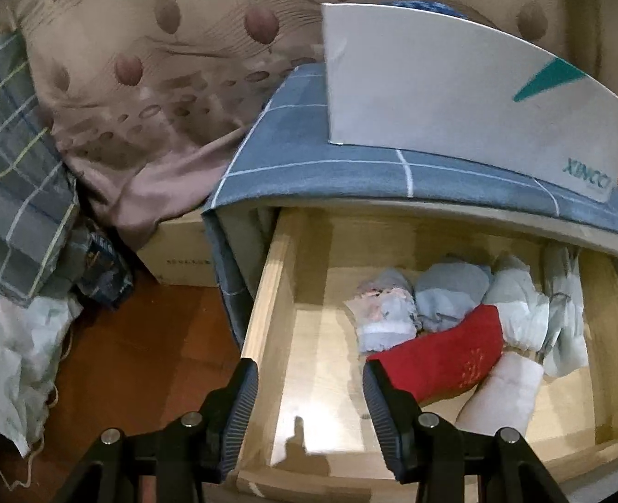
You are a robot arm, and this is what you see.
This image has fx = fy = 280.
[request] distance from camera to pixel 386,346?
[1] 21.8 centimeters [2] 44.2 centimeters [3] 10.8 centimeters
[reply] 1
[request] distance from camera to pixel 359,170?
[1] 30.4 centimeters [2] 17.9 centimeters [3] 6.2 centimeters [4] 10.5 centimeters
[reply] 2
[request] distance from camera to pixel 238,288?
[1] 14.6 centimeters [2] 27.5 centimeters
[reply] 2
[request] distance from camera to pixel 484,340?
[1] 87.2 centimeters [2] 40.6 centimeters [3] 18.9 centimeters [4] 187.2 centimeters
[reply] 3
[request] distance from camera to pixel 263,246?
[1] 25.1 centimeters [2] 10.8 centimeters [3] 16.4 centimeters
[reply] 1
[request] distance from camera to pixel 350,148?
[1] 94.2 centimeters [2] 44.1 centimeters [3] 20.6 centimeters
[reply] 3
